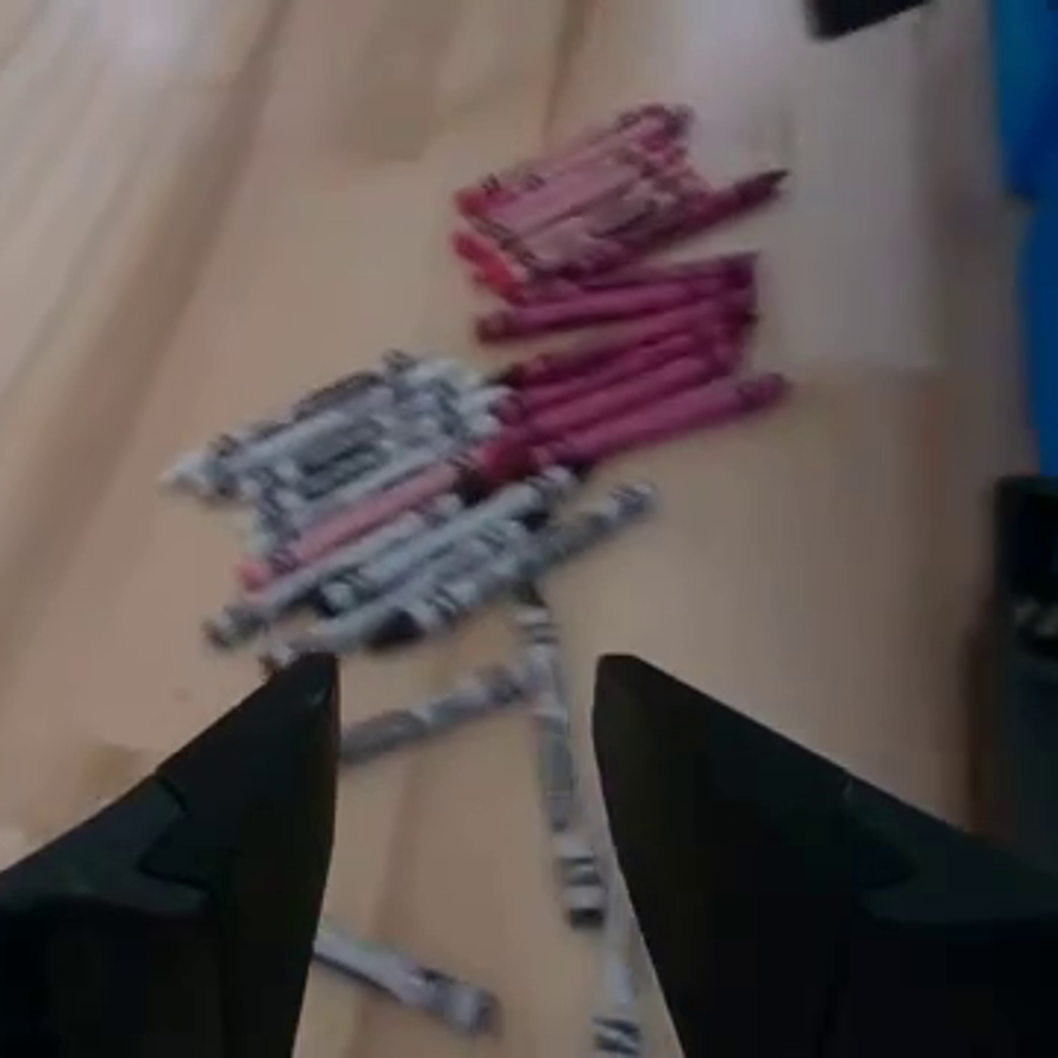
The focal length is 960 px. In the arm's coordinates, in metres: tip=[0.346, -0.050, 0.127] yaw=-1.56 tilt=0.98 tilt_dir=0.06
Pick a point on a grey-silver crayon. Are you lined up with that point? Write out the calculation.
Grey-silver crayon: at (360, 586)
Going straight down, the gripper lands at: (483, 959)
Error right in the picture ≈ -0.028 m
Error up in the picture ≈ 0.094 m
Picture right, in the arm's axes = (cos(yaw), sin(yaw)) = (cos(-1.56), sin(-1.56)) = (0.011, -1.000)
Picture up, in the arm's axes = (-sin(yaw), cos(yaw)) = (1.000, 0.011)
Move = error right × picture right + error up × picture up = -0.028 × (0.011, -1.000) + 0.094 × (1.000, 0.011) = (0.094, 0.029) m
Target = tip + move = (0.346, -0.050) + (0.094, 0.029) = (0.440, -0.021) m
Length of the move = √(0.094² + 0.029²) = 0.098 m
Lined up (within 0.02 m)? 0.098 ≥ 0.02, so no
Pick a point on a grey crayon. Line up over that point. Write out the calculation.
Grey crayon: at (377, 968)
Going straight down, the gripper lands at: (483, 959)
Error right in the picture ≈ -0.023 m
Error up in the picture ≈ -0.001 m
Picture right, in the arm's axes = (cos(yaw), sin(yaw)) = (cos(-1.56), sin(-1.56)) = (0.011, -1.000)
Picture up, in the arm's axes = (-sin(yaw), cos(yaw)) = (1.000, 0.011)
Move = error right × picture right + error up × picture up = -0.023 × (0.011, -1.000) + (-0.001) × (1.000, 0.011) = (-0.001, 0.023) m
Target = tip + move = (0.346, -0.050) + (-0.001, 0.023) = (0.345, -0.027) m
Length of the move = √((-0.001)² + 0.023²) = 0.023 m
Lined up to begin with (within 0.02 m)? 0.023 ≥ 0.02, so no
